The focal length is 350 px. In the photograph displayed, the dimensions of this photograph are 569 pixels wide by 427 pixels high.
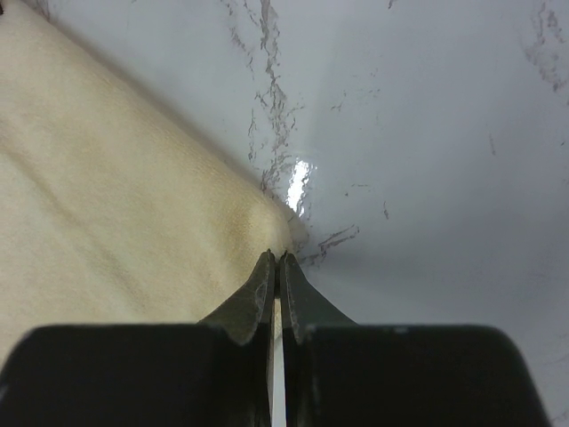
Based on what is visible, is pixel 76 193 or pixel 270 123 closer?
pixel 270 123

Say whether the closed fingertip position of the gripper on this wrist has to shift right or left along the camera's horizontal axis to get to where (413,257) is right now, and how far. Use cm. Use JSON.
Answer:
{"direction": "right", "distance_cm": 5.2}

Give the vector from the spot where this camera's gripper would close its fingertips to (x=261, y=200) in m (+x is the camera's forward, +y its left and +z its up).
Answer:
(0.003, 0.007, 0.027)

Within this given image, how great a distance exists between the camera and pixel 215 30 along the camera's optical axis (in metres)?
0.16

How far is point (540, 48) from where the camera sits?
110 millimetres

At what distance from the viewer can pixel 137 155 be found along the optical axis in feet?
0.57

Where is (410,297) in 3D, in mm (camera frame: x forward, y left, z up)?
(135, -50, -32)

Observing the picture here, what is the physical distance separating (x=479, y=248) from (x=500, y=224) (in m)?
0.01

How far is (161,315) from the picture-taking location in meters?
0.18

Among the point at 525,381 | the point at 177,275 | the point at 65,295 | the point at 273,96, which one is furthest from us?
the point at 65,295

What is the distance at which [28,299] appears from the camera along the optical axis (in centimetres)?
22.2

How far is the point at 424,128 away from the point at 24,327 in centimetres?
27.1

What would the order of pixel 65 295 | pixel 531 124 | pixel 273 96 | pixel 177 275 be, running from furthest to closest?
pixel 65 295
pixel 177 275
pixel 273 96
pixel 531 124

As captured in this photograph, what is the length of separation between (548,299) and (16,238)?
27.7 cm

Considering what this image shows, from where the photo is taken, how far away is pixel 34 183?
8.00 inches

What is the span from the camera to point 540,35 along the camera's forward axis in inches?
4.31

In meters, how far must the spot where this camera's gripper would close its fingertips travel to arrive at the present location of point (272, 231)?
0.01

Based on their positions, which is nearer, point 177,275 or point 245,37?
point 245,37

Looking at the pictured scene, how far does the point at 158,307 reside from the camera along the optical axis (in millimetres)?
182

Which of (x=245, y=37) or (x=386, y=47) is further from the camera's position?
(x=245, y=37)

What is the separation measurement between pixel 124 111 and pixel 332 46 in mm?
108

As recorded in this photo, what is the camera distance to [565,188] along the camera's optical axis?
0.11m

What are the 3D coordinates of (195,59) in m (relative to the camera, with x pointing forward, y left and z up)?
(0.162, 0.041, 0.073)

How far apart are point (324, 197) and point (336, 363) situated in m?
0.12

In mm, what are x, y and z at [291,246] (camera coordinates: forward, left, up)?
(152, -4, -14)

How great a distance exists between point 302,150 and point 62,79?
0.14 metres

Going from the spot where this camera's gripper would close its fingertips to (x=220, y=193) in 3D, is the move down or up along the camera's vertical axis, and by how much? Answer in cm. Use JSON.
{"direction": "up", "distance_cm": 3.0}
